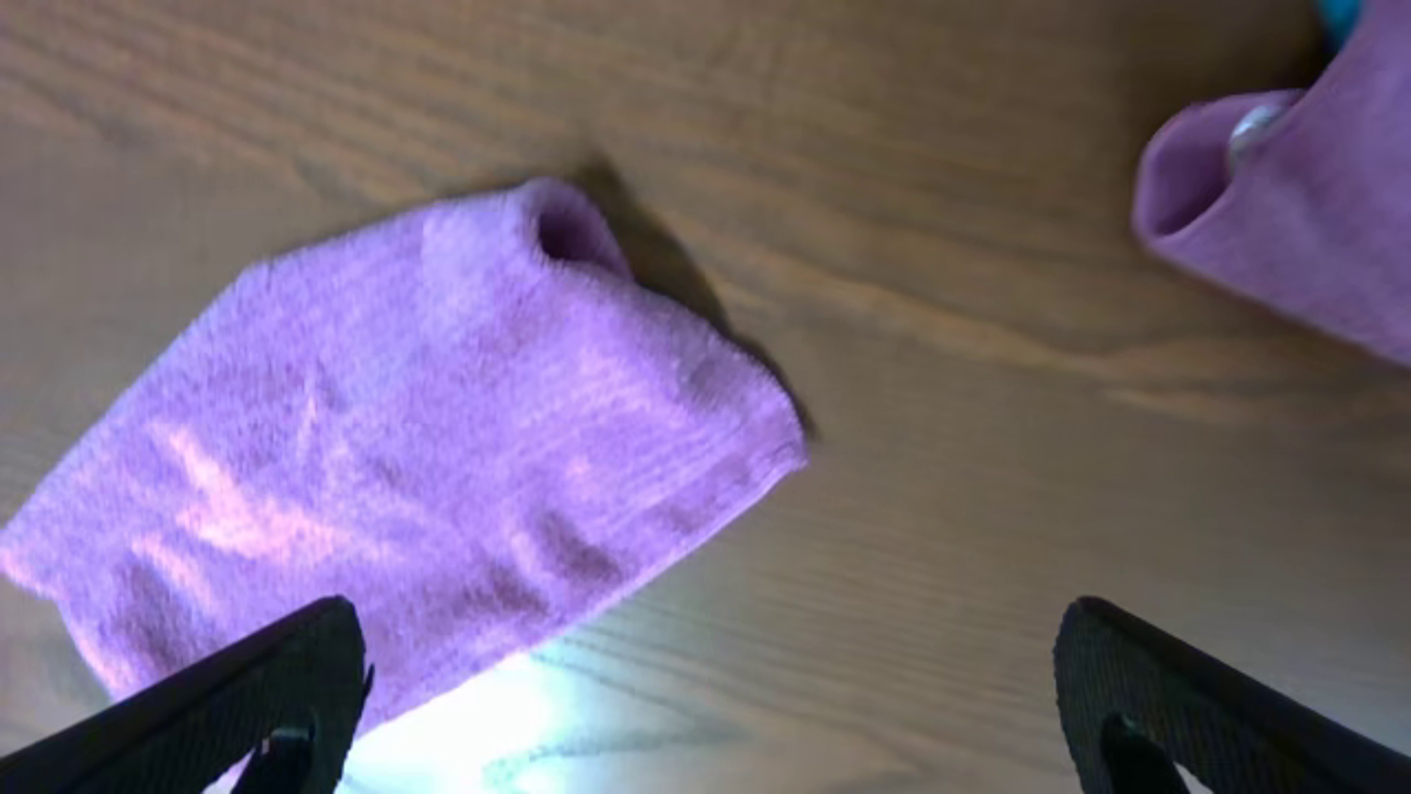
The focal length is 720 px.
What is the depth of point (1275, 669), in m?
0.31
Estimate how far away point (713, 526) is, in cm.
29.1
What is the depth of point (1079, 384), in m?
0.30
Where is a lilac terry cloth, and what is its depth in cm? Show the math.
Location: (444, 431)
Edges: (96, 670), (642, 289)
Span in the image = √((642 - 96)² + (670 - 289)²) = 666 px
Actual span ≈ 26.0 cm
Depth = focal length · actual span / span in the image = 720 · 26.0 / 666 = 28.1 cm
